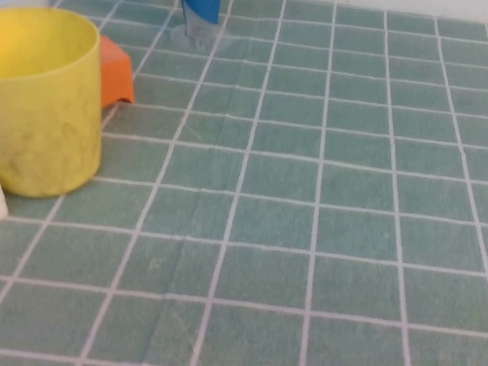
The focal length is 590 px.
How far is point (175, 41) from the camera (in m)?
0.49
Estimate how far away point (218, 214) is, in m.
0.34
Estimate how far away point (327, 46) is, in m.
0.51
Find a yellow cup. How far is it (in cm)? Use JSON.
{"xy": [44, 102], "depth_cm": 29.5}
